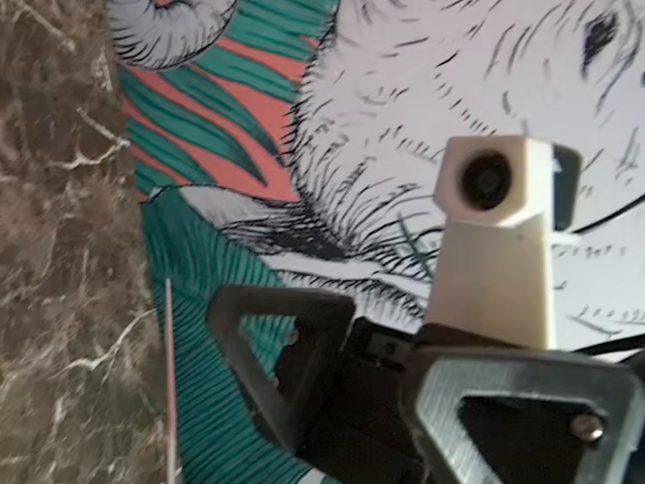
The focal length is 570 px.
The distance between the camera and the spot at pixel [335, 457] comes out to 0.234 m.
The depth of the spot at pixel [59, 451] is 0.385 m.
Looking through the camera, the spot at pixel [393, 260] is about 0.679 m away.
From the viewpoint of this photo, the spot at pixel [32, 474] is 0.349 m away.
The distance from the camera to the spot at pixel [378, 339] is 0.262 m.
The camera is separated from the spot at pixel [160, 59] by 0.685 m.
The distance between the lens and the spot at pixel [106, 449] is 0.455 m.
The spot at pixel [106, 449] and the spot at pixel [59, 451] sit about 0.073 m from each other.
